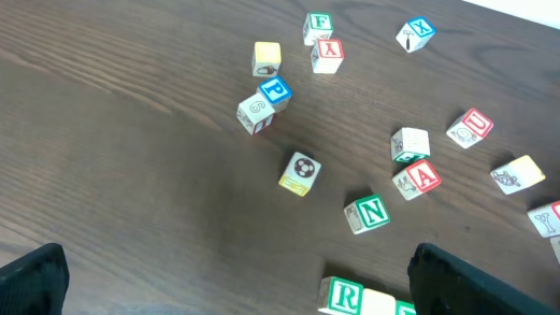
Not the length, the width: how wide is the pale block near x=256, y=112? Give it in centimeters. 3.7
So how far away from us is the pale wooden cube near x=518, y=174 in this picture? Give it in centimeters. 37.8
